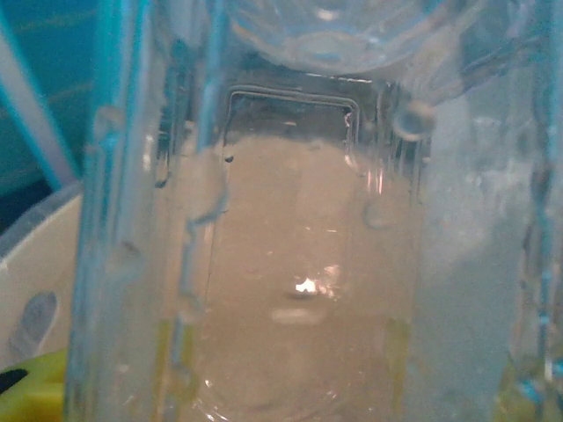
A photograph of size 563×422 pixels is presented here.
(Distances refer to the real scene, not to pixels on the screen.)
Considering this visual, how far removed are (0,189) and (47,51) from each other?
8.1 cm

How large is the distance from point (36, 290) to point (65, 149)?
83 millimetres

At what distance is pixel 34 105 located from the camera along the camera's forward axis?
17.8 cm

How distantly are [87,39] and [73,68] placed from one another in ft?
0.056

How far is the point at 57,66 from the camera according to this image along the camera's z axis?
0.176 m

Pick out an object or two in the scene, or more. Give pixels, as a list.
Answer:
- clear plastic bottle (299, 264)

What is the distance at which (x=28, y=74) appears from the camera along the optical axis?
16.9 centimetres

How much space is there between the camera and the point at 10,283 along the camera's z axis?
0.167m

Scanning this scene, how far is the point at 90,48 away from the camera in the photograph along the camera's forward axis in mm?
182

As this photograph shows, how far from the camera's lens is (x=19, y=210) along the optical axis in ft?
0.664

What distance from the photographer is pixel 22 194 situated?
0.652 ft

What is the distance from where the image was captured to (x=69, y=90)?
0.614ft

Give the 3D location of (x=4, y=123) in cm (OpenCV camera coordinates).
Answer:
(-14.1, -4.4, 17.3)

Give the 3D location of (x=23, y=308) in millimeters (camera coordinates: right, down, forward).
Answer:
(-135, 51, 177)
